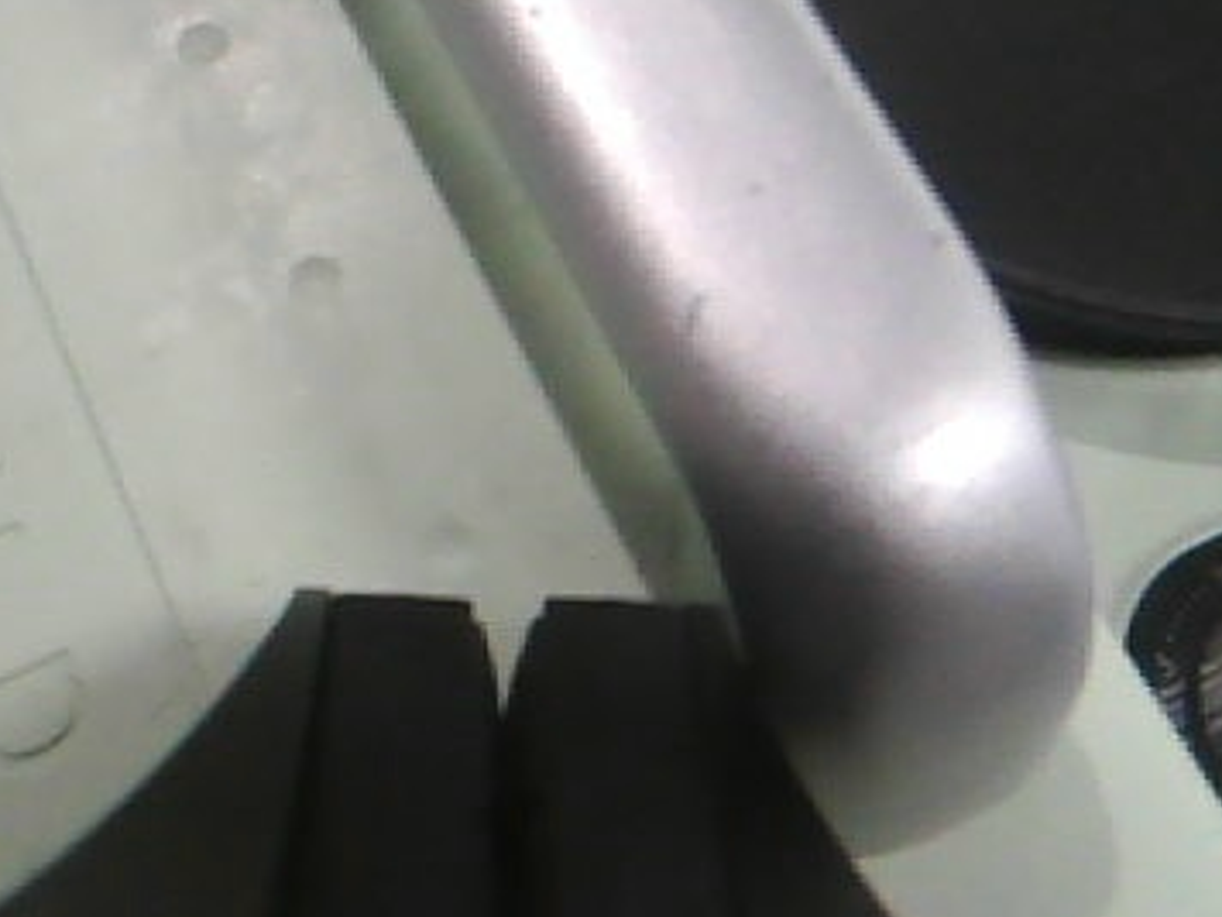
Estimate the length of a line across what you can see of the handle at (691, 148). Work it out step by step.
Physical size ≈ 2.2 cm
Opposite edges: (549, 224), (847, 66)
Size in the image = sqrt((847 - 549)^2 + (224 - 66)^2) = 337 px
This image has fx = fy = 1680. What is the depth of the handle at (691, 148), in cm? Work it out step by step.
Distance from the camera = focal length * physical size / size in the image = 1680 * 2.2 / 337 = 11.0 cm
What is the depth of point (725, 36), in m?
0.11
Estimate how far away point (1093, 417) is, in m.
0.22
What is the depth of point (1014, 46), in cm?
25.5
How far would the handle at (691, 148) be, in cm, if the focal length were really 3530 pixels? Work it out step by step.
Distance from the camera = focal length * physical size / size in the image = 3530 * 2.2 / 337 = 23.0 cm
